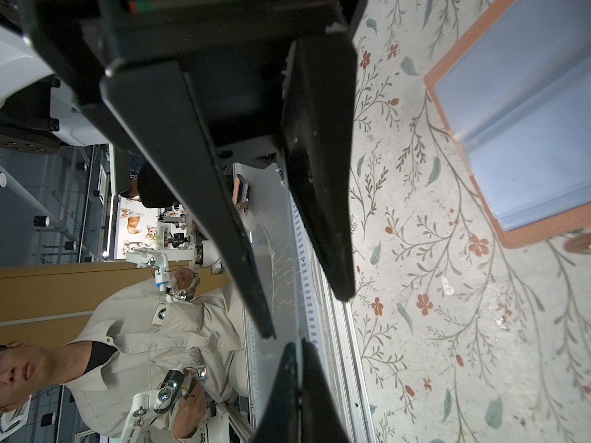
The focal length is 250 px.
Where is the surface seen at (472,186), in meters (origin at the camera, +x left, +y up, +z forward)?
(-0.144, 0.027, 0.197)

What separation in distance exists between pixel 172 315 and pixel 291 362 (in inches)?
40.42

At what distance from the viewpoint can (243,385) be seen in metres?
0.907

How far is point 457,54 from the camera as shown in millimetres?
198

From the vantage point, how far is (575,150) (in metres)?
0.139

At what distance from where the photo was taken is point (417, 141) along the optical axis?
24.3 cm

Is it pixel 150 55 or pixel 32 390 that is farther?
pixel 32 390

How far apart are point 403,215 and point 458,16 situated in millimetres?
169

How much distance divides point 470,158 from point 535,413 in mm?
170

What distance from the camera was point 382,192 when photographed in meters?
0.286

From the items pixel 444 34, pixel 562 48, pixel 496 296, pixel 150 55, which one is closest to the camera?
pixel 150 55

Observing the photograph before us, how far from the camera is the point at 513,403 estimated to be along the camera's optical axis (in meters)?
0.174

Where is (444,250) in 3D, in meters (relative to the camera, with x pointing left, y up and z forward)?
(-0.134, -0.024, 0.218)

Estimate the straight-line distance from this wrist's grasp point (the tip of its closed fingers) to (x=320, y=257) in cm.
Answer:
3.6

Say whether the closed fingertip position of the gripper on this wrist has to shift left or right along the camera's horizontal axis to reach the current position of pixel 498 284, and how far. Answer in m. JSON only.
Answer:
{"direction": "right", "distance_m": 0.149}

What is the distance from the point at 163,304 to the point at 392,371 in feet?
3.054

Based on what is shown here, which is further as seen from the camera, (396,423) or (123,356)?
(123,356)

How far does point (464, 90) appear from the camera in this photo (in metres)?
0.194

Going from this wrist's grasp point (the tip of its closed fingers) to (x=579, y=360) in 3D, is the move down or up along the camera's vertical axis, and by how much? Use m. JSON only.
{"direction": "down", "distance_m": 0.029}

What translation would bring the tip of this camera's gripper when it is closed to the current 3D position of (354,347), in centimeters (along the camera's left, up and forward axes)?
(-7.5, -10.7, 23.5)

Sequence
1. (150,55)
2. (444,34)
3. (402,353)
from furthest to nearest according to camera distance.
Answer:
(402,353) → (444,34) → (150,55)

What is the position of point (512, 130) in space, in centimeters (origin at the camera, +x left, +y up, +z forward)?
(-15.0, 5.9, 16.5)

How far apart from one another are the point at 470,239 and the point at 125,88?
235 mm

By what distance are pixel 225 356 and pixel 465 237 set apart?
0.971m

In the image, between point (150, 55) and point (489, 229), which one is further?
point (489, 229)

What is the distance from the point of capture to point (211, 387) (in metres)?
0.908

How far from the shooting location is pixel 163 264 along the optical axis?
3.093 ft
